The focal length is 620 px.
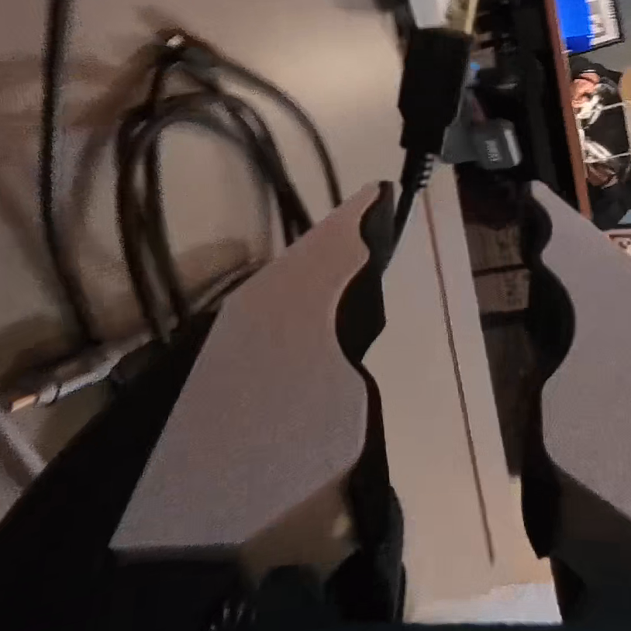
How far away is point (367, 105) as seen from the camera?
475 millimetres

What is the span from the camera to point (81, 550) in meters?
0.074

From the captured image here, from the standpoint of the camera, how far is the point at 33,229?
0.640 ft

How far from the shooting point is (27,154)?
195mm

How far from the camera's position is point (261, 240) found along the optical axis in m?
0.307

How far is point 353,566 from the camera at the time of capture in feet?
1.077
